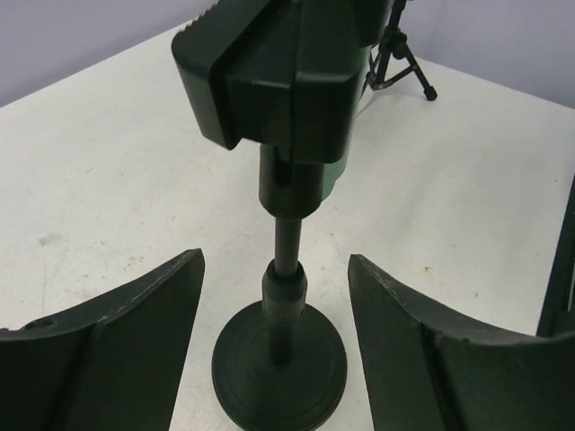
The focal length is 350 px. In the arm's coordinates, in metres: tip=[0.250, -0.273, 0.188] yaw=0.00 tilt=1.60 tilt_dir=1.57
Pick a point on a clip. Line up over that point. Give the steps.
Clip: at (278, 81)
Going straight down, the gripper lands at: (273, 260)
Gap right in the picture ≈ 0.001 m
Gap up in the picture ≈ -0.020 m, ignoring height (the point only appears above the landing spot because of the viewpoint)
Picture right, in the arm's axes = (cos(yaw), sin(yaw)) = (cos(0.00), sin(0.00)) = (1.000, 0.000)
Picture up, in the arm's axes = (-sin(yaw), cos(yaw)) = (0.000, 1.000)
Move = gap right × picture right + gap up × picture up = 0.001 × (1.000, 0.000) + (-0.020) × (0.000, 1.000) = (0.001, -0.020) m
Goal = tip + move = (0.250, -0.273) + (0.001, -0.020) = (0.251, -0.293) m
Distance to move = √(0.001² + (-0.020)²) = 0.02002 m
Lined up before moving (within 0.02 m)? 0.02002 ≥ 0.02, so no
